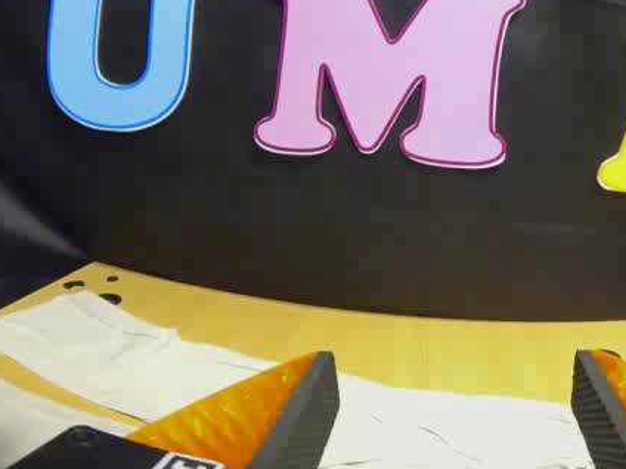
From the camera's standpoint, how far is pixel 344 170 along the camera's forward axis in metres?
0.650

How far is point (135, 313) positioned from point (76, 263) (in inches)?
8.20

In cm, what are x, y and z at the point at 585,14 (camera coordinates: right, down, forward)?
(34.0, -31.8, 47.2)

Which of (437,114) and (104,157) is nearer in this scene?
(437,114)

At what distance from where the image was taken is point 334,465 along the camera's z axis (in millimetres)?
424

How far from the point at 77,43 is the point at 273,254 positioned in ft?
1.577

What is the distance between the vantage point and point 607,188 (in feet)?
1.937

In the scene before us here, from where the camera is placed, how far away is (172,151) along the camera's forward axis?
683 mm

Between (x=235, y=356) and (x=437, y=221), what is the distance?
362mm

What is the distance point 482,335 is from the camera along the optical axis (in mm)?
717

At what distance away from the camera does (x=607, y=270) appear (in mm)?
667

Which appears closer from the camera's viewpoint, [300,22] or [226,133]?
[300,22]

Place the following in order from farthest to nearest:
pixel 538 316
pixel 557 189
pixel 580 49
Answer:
pixel 538 316, pixel 557 189, pixel 580 49

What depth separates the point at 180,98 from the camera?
24.94 inches

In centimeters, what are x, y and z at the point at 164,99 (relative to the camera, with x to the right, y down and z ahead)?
(-22.2, -20.4, 63.6)

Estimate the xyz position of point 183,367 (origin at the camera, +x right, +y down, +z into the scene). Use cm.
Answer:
(-18.0, 20.4, 60.3)

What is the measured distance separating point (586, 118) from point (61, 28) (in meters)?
0.796

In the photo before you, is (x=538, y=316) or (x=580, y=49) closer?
(x=580, y=49)

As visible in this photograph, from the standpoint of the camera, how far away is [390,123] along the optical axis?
0.599 m

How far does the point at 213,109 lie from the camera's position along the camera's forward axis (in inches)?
25.09

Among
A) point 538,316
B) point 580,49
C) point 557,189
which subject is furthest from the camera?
point 538,316

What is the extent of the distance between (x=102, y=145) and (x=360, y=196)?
1.379ft

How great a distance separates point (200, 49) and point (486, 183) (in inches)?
17.81
